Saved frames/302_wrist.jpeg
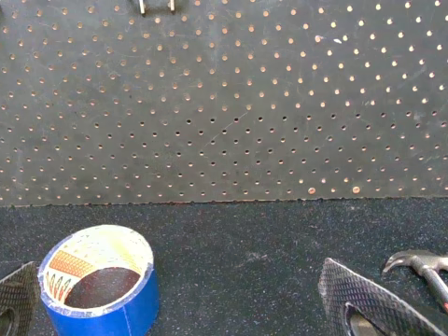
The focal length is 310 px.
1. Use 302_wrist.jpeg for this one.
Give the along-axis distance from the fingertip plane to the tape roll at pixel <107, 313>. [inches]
2.4 inches
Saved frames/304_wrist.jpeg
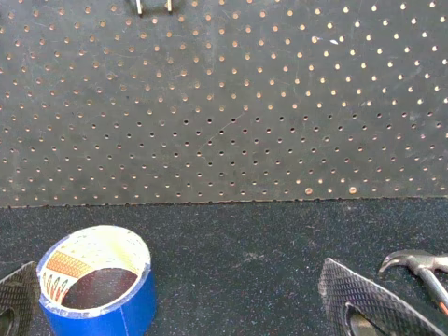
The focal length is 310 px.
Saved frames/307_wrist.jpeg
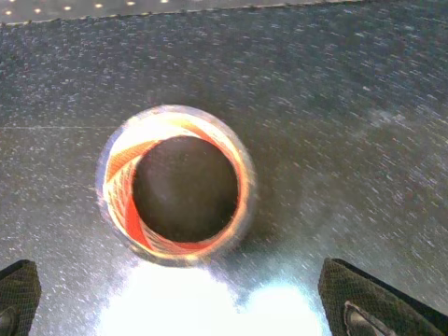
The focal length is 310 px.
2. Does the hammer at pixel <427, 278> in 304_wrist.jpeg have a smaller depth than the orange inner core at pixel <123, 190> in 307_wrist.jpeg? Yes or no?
no
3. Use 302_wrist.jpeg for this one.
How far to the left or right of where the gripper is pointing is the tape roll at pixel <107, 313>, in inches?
2.0 inches to the left
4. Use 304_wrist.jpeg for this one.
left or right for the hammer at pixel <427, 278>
right
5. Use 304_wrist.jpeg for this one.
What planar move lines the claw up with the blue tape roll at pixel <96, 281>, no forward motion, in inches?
3.1 inches to the left, 5.9 inches down
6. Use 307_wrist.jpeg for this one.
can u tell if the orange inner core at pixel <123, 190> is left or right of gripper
left
